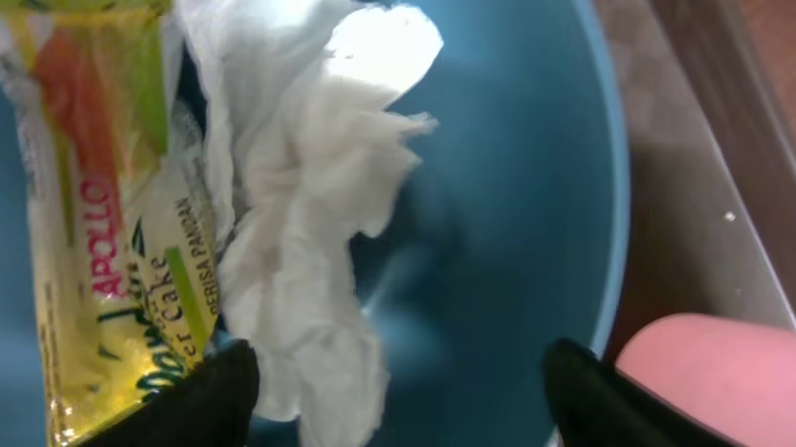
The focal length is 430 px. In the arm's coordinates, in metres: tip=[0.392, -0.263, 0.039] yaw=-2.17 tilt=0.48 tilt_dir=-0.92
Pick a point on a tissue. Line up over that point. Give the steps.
Tissue: at (309, 57)
Going straight down, the gripper lands at: (375, 318)
Gap right in the image ≈ -0.020 m
Gap up in the image ≈ 0.070 m
Image right, in the arm's axes = (cos(yaw), sin(yaw)) = (cos(-2.17), sin(-2.17)) = (-0.564, -0.826)
Image up, in the arm's axes = (-sin(yaw), cos(yaw)) = (0.826, -0.564)
Move = gap right × image right + gap up × image up = -0.020 × (-0.564, -0.826) + 0.070 × (0.826, -0.564) = (0.069, -0.023) m
Goal = tip + move = (0.392, -0.263) + (0.069, -0.023) = (0.461, -0.286) m
Distance to move = √(0.069² + (-0.023)²) = 0.073 m
Lined up already (within 0.02 m)? 0.073 ≥ 0.02, so no
